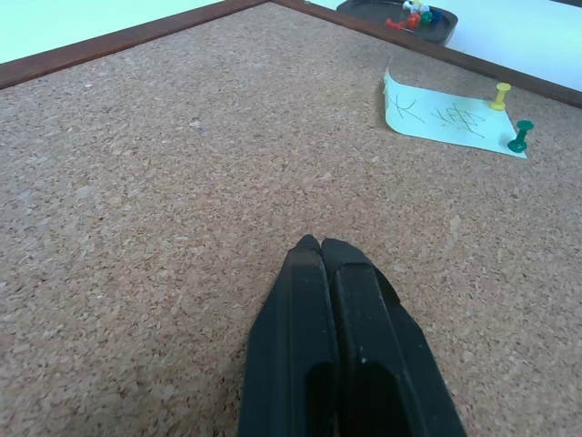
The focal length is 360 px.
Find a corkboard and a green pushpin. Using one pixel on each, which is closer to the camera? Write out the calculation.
Corkboard: pixel (168, 163), depth ≈ 13.0 cm
Green pushpin: pixel (518, 145), depth ≈ 16.0 cm
Depths: 13.0 < 16.0
Closer to the camera: corkboard
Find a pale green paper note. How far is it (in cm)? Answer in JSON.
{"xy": [421, 113], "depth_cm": 17.5}
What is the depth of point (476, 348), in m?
0.093
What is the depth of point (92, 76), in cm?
16.6
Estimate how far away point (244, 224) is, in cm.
11.4
